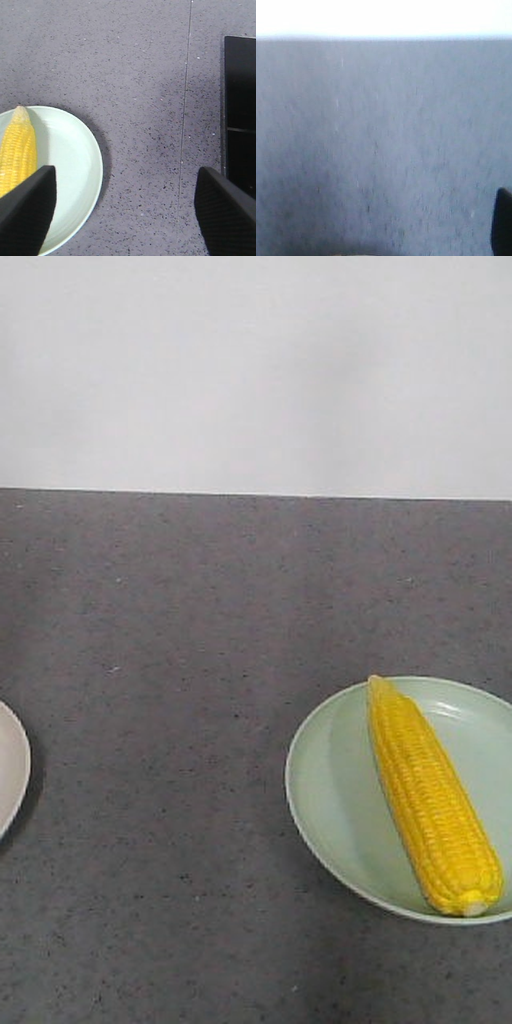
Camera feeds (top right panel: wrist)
How far away does the spot at column 267, row 150 sit from the point where this was shot, in metres? Format: JSON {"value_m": 0.438}
How far away does the spot at column 403, row 230 sit from the point where this was shot, in metres? Format: JSON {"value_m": 0.396}
How far away does the spot at column 454, row 5 sit from the point where this was shot, in metres? Format: JSON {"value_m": 0.536}
How far away does the spot at column 462, row 8 sit from the point where this was shot, in metres? Format: JSON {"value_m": 0.543}
How far away does the spot at column 503, row 179 sit from the point where this was shot, in metres? Format: JSON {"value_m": 0.446}
How far away does the spot at column 315, row 248 sit from the point where this was shot, in metres? Format: JSON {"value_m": 0.378}
I want to know how far the spot at column 361, row 139 is from the camera. Measure in metres. Format: JSON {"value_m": 0.462}
Now find how far the spot at column 267, row 150 is from the spot at column 403, row 230. Measure in metres. Format: JSON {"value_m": 0.174}
